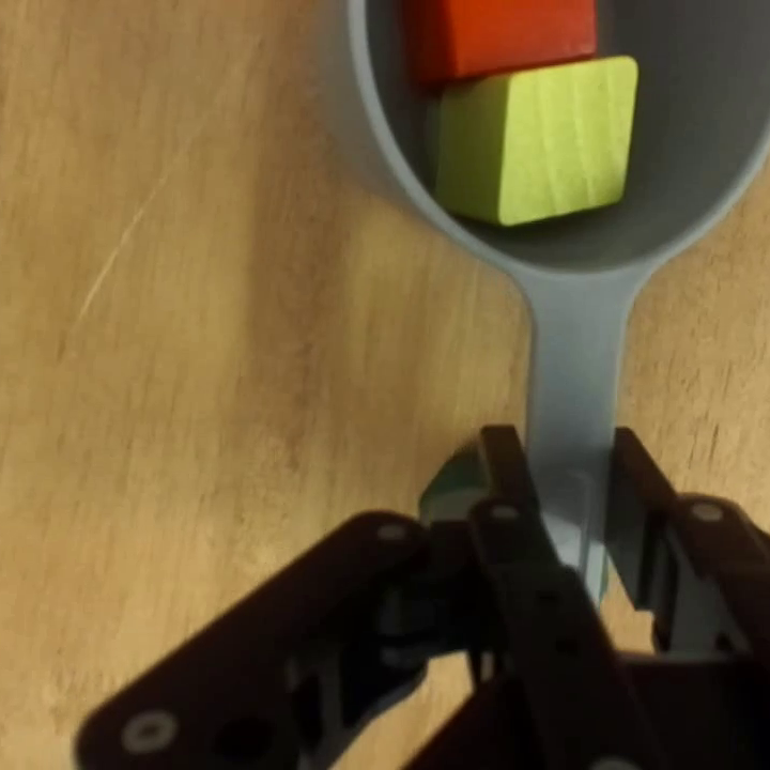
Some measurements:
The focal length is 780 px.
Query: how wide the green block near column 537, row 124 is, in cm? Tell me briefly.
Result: The breadth of the green block near column 537, row 124 is about 2.8 centimeters.
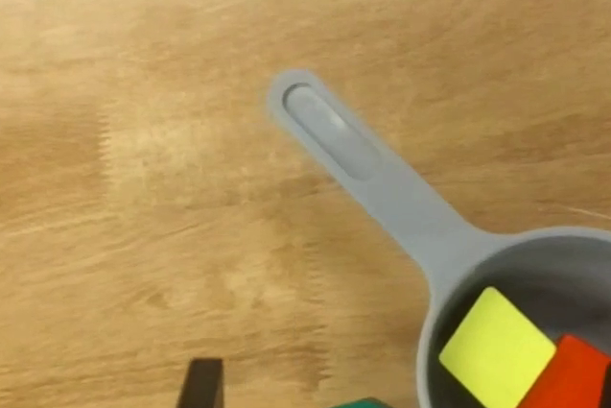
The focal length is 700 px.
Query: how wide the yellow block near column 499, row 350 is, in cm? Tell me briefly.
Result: The breadth of the yellow block near column 499, row 350 is about 2.9 centimeters.
